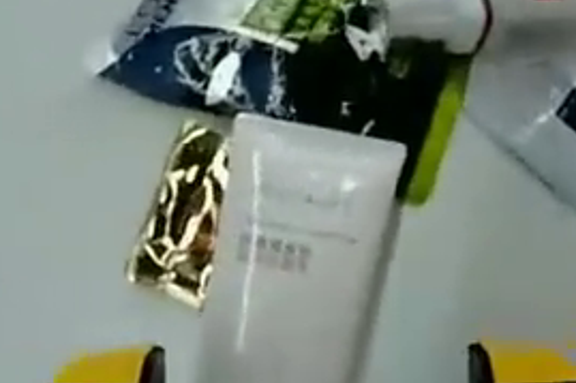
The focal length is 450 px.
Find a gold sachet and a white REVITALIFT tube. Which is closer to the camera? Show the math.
Gold sachet: at (170, 259), depth: about 15.9 cm
White REVITALIFT tube: at (290, 309), depth: about 13.1 cm
Comparison: 13.1 < 15.9
Answer: white REVITALIFT tube
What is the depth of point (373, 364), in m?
0.146
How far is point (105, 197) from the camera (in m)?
0.170
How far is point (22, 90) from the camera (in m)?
0.188
